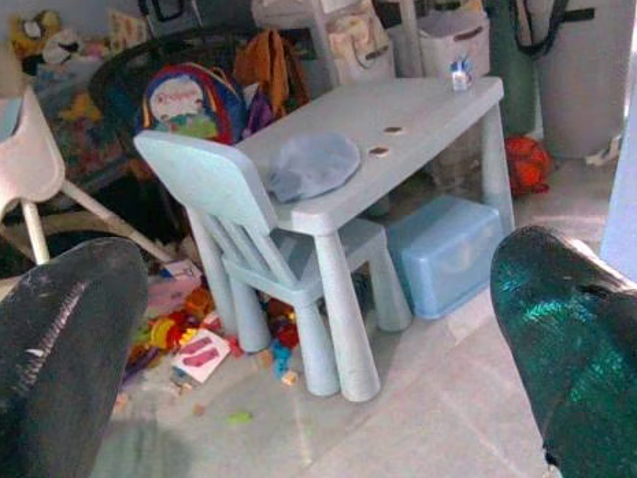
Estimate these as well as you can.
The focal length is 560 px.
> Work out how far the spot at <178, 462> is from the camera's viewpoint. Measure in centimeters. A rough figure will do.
114 centimeters.
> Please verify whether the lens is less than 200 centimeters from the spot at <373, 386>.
Yes.
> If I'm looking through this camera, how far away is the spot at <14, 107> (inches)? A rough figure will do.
51 inches.
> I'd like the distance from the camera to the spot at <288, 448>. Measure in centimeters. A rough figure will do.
111 centimeters.
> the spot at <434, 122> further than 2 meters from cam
No.
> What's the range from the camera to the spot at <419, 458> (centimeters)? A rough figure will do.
103 centimeters.
